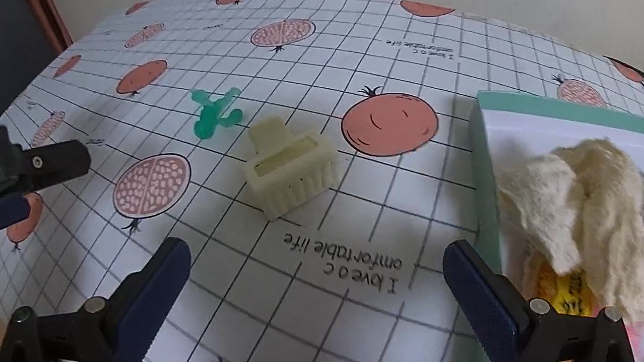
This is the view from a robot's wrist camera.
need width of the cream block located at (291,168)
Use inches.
Something like 2.1 in.
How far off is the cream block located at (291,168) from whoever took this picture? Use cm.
Depth: 16.1 cm.
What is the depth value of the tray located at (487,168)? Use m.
Around 0.147 m.
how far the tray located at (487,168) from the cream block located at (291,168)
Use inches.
Estimated: 4.2 in.
